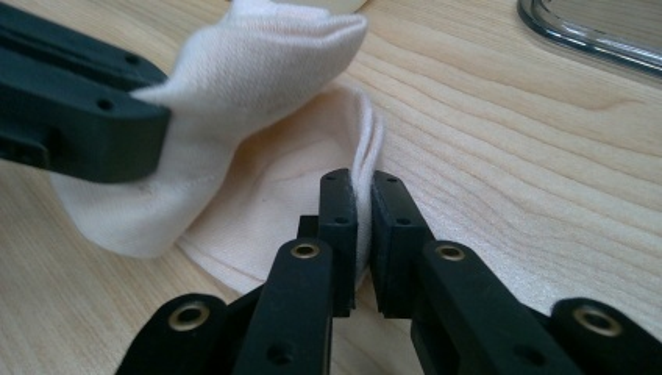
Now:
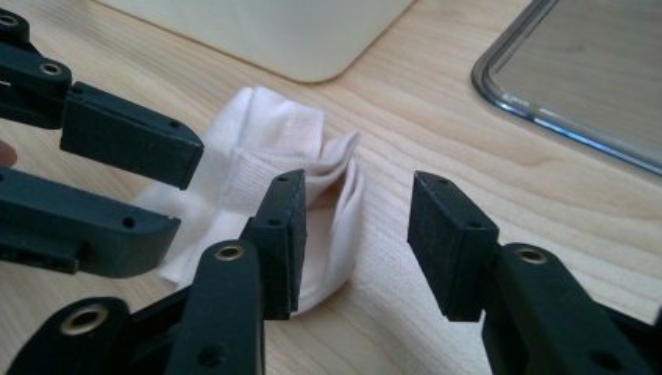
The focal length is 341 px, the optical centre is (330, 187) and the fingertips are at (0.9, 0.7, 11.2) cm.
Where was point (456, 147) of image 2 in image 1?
[500, 91]
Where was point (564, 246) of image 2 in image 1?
[650, 208]
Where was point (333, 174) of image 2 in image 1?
[347, 125]
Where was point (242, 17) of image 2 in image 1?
out of view
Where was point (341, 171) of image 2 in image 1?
[355, 122]
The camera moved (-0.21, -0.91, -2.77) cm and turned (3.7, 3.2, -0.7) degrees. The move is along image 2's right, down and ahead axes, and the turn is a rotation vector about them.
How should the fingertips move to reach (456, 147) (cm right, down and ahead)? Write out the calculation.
Same point in image 1: (500, 91)
Lens distortion: small
Corrected for the turn = (500, 91) rotated by (-3.7, -3.2, 0.7) degrees = (475, 118)
Shift in y = 118 − 147 = -29 px
Pixels from centre = 118 − 187 = -69 px
Depth = (focal length × move down − pixels from centre × move ahead) / shift = (341 × (-0.91) − (-69) × (-2.77)) / (-29) = (-310.31 − 191.13) / (-29) = -501.44 / (-29) = 17.3 cm
Right of the camera = (x − centre x) × depth / focal length = (456 − 330) × 17.3 / 341 = 6.4 cm
Down from the camera = (y − centre y) × depth / focal length = (147 − 187) × 17.3 / 341 = -2.0 cm
From the fingertips = (right, down, depth) − fingertips = (6.4, -2.0, 17.3) − (0.9, 0.7, 11.2) = (5.5, -2.7, 6.1) cm
Between the fingers? no
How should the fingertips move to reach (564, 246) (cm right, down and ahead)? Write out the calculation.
Same point in image 1: (650, 208)
Lens distortion: small
Corrected for the turn = (650, 208) rotated by (-3.7, -3.2, 0.7) degrees = (617, 232)
Shift in x = 617 − 564 = 53 px
Pixels from centre = 617 − 330 = 287 px
Depth = (focal length × move right − pixels from centre × move ahead) / shift = (341 × (-0.21) − 287 × (-2.77)) / 53 = (-71.61 − (-794.99)) / 53 = 723.38 / 53 = 13.6 cm
Right of the camera = (x − centre x) × depth / focal length = (564 − 330) × 13.6 / 341 = 9.3 cm
Down from the camera = (y − centre y) × depth / focal length = (246 − 187) × 13.6 / 341 = 2.4 cm
From the fingertips = (right, down, depth) − fingertips = (9.3, 2.4, 13.6) − (0.9, 0.7, 11.2) = (8.4, 1.7, 2.4) cm
Between the fingers? no
